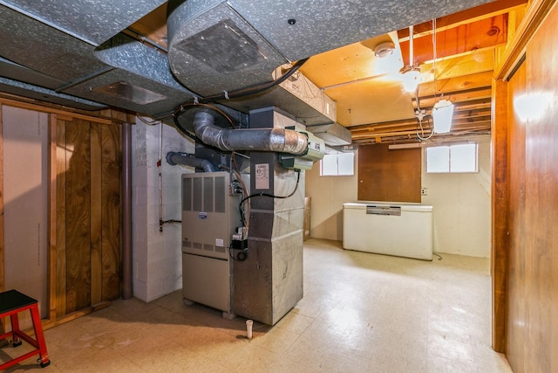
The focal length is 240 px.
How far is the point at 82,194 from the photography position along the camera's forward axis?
2.57 m

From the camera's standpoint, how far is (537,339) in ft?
4.18

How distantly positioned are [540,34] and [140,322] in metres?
3.55

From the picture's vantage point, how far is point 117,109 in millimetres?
2760

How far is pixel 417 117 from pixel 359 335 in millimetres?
2604

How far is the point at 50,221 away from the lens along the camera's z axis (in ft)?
7.63

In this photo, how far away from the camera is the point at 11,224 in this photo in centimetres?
214

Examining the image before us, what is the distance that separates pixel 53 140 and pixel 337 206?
5.04m

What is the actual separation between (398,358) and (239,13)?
8.14 feet

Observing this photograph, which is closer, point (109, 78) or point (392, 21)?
point (392, 21)

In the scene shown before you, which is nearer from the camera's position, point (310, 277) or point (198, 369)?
point (198, 369)

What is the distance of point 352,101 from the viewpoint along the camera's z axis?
108 inches

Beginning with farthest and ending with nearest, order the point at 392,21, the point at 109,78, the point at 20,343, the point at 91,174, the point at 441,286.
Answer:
the point at 441,286
the point at 91,174
the point at 20,343
the point at 109,78
the point at 392,21

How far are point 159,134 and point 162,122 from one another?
0.49ft

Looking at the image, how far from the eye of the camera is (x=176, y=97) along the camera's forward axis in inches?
80.3

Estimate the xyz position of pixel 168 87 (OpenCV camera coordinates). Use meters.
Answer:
(-0.83, -0.74, 1.84)

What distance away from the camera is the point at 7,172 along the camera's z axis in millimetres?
2113

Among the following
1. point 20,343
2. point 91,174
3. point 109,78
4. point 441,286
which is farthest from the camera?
point 441,286

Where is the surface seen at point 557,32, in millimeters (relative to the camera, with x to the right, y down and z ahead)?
(1220, -672, 1064)

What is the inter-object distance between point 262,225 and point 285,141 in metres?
0.82

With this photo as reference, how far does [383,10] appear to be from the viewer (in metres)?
1.03

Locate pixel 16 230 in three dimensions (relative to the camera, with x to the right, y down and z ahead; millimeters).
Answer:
(-2345, 389, 2168)

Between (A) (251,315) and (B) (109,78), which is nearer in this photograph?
(B) (109,78)
